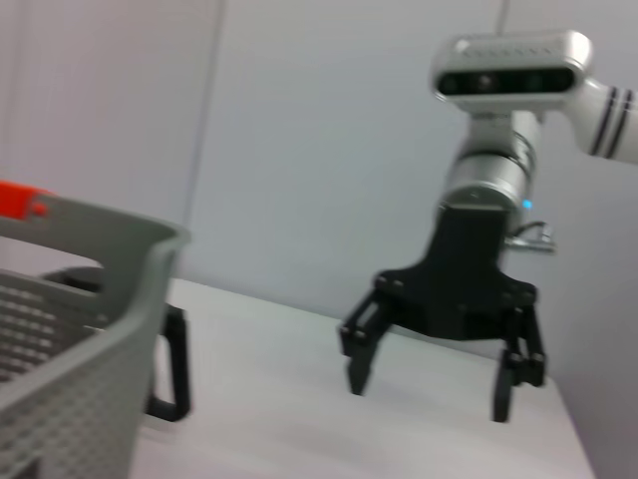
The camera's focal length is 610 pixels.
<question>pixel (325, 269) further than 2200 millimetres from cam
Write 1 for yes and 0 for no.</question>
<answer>0</answer>
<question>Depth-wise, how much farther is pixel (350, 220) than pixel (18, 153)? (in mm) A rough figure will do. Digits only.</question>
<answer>262</answer>
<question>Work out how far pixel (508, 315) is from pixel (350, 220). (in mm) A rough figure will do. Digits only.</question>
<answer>458</answer>
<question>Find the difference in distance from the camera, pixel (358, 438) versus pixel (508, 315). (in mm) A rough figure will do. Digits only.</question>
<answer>126</answer>
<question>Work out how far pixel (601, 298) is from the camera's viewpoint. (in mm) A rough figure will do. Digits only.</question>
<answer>796</answer>
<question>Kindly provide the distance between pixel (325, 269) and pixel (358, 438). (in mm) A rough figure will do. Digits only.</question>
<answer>363</answer>
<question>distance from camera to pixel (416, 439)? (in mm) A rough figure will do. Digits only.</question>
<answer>565</answer>
